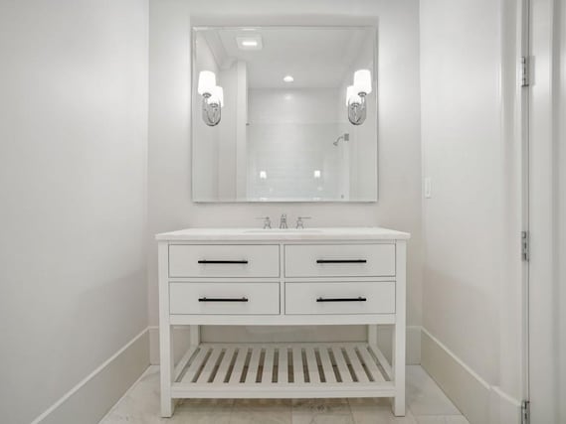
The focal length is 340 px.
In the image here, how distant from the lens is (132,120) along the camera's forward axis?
186 centimetres

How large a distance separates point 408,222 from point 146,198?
159 cm

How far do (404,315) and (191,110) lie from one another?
1.63m

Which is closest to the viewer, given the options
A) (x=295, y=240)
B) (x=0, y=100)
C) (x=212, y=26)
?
(x=0, y=100)

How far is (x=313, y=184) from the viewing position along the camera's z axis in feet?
6.70

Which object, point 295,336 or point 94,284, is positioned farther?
point 295,336

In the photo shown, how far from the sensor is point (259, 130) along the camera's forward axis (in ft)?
6.71

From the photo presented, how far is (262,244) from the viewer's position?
1481mm

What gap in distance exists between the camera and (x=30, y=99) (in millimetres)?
1127

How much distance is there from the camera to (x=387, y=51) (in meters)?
2.04

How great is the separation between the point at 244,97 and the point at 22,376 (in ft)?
5.47

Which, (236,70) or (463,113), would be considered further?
(236,70)

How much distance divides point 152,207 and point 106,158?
501mm

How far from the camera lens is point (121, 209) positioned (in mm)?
1741

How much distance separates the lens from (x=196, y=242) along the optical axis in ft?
4.88

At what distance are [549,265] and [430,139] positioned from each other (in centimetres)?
100

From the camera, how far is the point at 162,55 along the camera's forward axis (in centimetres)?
204

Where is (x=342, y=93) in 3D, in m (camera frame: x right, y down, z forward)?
(0.36, -0.72, 2.04)

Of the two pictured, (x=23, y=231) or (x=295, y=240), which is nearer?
(x=23, y=231)

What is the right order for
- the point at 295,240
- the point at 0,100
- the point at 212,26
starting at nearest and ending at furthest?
the point at 0,100
the point at 295,240
the point at 212,26

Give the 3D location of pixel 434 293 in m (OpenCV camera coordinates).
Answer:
(0.84, 0.45, 1.87)

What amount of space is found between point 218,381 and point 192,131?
139 cm

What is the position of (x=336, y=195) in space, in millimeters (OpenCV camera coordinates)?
(325, -103, 2039)
